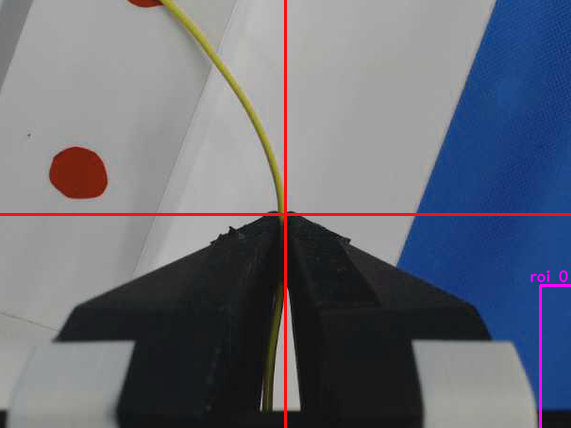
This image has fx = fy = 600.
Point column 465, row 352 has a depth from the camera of 69 mm.
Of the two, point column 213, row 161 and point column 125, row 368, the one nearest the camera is point column 125, row 368.
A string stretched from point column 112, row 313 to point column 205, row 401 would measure 20 mm.
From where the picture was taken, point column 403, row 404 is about 63 mm away.
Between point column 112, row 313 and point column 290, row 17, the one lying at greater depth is point column 290, row 17.
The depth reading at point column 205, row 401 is 62 mm.
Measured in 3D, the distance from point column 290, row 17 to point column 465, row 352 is 155 mm.
